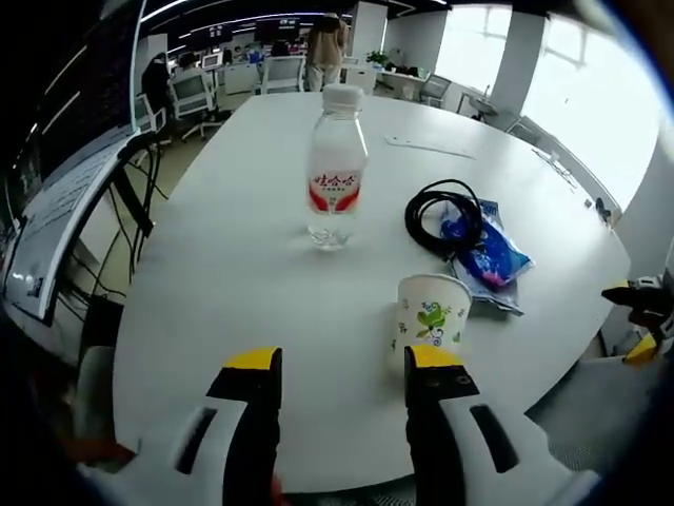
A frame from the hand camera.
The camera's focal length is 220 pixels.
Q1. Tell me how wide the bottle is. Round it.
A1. About 0.05 m.

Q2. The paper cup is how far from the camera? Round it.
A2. That's 0.16 m.

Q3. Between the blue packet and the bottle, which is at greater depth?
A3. It's the blue packet.

